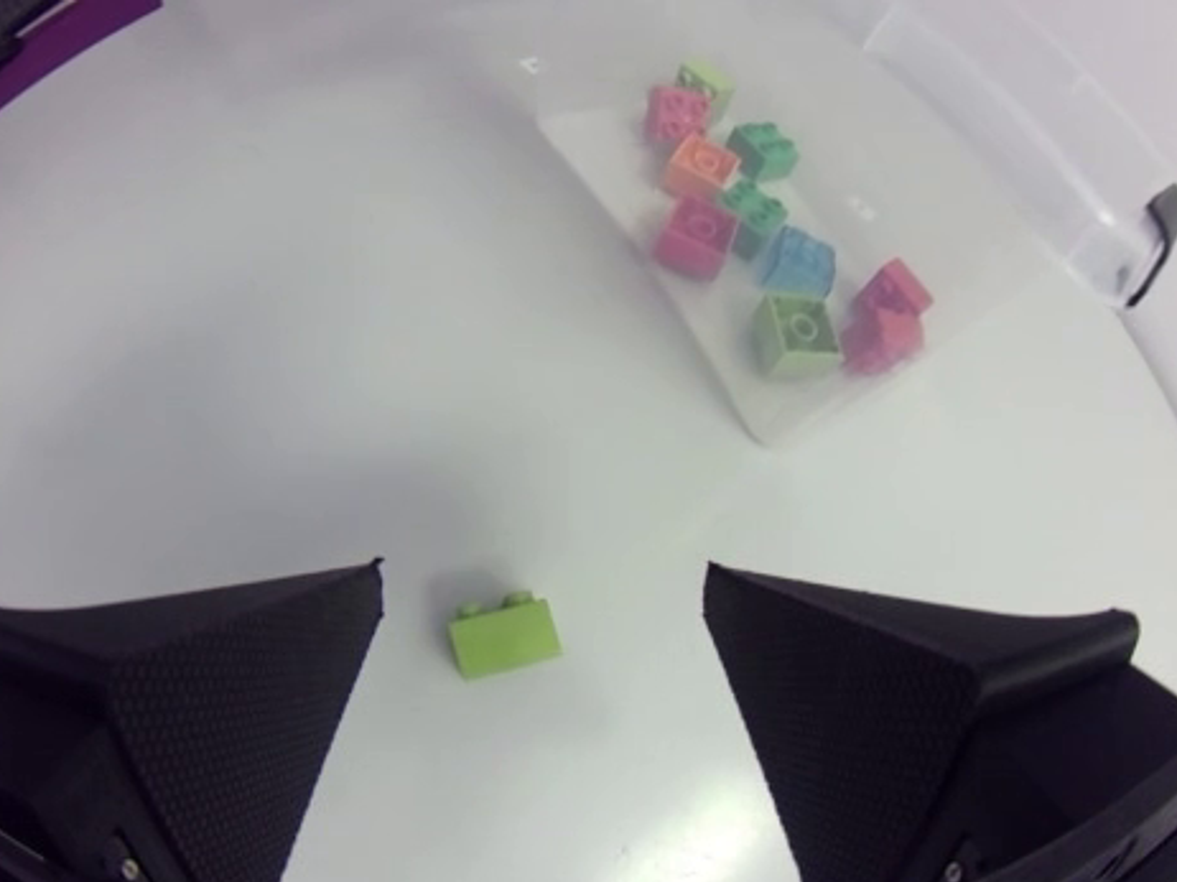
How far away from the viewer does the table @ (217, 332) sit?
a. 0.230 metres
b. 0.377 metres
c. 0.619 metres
a
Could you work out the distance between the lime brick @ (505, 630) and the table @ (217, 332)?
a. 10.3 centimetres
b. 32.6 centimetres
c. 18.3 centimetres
c
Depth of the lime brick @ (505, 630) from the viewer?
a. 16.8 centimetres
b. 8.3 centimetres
a
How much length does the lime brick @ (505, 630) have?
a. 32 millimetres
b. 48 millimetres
a
